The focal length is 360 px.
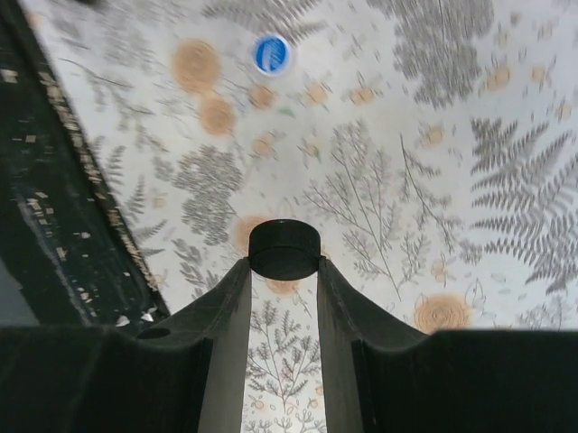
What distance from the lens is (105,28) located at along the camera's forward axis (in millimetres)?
276

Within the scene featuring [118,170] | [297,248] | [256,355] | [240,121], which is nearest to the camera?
[297,248]

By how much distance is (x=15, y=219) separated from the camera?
33.2cm

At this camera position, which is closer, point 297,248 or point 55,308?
point 297,248

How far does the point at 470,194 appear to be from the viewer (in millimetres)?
274

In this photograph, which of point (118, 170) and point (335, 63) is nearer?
point (335, 63)

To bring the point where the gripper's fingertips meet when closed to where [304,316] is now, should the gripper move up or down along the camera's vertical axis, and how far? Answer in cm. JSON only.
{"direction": "down", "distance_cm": 6.7}

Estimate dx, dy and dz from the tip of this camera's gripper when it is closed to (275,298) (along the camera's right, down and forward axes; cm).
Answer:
(-1.1, 5.0, 16.9)

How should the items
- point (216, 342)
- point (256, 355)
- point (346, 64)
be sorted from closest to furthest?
point (216, 342), point (346, 64), point (256, 355)

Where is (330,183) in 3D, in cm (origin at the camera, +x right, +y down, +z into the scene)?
(3.3, -3.0, 28.6)

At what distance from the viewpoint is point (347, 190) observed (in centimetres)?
28.6

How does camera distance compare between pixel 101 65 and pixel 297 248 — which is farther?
pixel 101 65

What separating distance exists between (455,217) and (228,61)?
0.21m

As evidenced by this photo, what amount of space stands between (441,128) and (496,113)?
40mm

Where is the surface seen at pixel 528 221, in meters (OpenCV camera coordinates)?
(0.187, 0.001, 0.274)

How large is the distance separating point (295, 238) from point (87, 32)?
26.7 cm

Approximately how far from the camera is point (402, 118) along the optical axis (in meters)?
0.27

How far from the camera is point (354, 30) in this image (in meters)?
0.26

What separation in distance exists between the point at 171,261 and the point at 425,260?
222 mm

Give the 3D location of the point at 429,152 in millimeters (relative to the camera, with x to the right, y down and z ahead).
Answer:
(107, -52, 270)

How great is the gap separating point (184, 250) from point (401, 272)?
0.19 meters

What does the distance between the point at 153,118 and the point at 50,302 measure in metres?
0.22

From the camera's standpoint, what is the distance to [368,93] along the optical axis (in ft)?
0.87

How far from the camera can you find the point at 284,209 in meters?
0.30

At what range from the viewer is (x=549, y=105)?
25.2 cm

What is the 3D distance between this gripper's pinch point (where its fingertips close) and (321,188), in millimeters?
148

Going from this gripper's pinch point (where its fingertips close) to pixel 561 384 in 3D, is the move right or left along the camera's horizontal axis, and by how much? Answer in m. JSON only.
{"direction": "right", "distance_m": 0.026}
